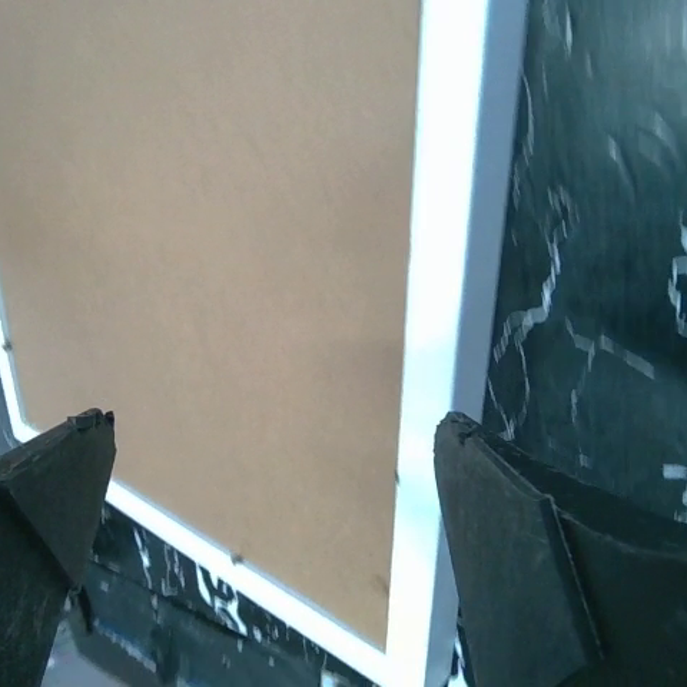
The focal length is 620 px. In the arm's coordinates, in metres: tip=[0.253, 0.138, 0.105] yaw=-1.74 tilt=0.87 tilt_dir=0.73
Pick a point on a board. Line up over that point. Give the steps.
Board: at (195, 215)
Spot straight below the gripper: (423, 345)
Offset right in the image ≈ -0.112 m
Offset up in the image ≈ 0.028 m
Image right, in the arm's axes = (cos(yaw), sin(yaw)) = (cos(-1.74), sin(-1.74)) = (-0.168, -0.986)
Image up, in the arm's axes = (-sin(yaw), cos(yaw)) = (0.986, -0.168)
Move = offset right * image right + offset up * image up = -0.112 * (-0.168, -0.986) + 0.028 * (0.986, -0.168) = (0.046, 0.106) m
Goal = tip + move = (0.253, 0.138) + (0.046, 0.106) = (0.299, 0.244) m
Length of the move = sqrt(0.046^2 + 0.106^2) = 0.116 m
Lined up already (within 0.02 m)? 0.116 >= 0.02, so no
